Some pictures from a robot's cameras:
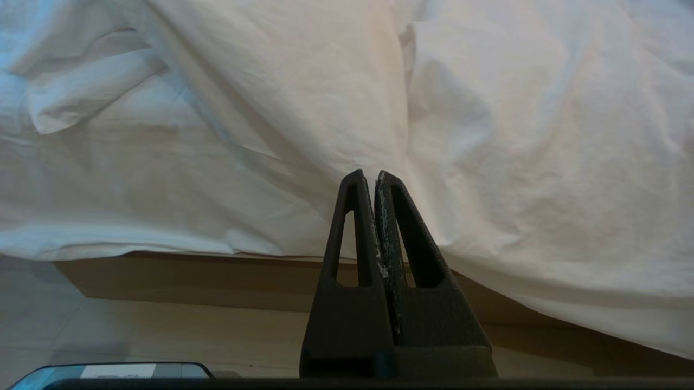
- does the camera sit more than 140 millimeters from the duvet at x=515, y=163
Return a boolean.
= true
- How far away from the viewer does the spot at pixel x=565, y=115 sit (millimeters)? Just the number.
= 349
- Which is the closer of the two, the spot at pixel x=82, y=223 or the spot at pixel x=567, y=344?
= spot at pixel x=82, y=223
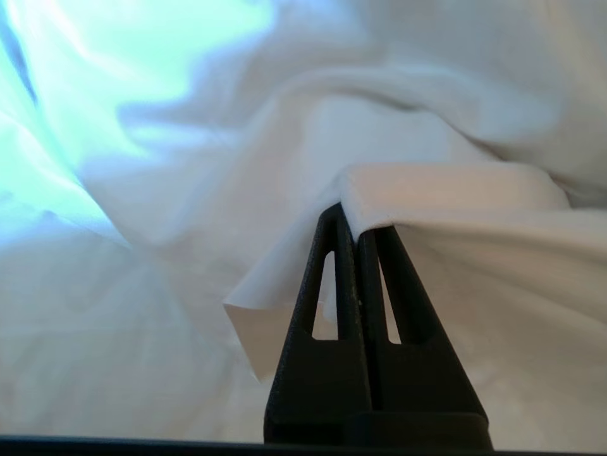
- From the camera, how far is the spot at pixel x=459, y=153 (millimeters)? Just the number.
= 217
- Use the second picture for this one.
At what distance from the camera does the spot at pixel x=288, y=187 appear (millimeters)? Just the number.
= 227
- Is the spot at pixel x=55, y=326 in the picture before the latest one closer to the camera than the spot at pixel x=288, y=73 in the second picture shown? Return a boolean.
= false
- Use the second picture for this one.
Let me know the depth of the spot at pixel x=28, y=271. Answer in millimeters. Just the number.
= 268
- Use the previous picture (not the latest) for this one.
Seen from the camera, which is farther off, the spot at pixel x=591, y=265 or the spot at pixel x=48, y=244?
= spot at pixel x=48, y=244
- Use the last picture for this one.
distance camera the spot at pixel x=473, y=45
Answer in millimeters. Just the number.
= 201
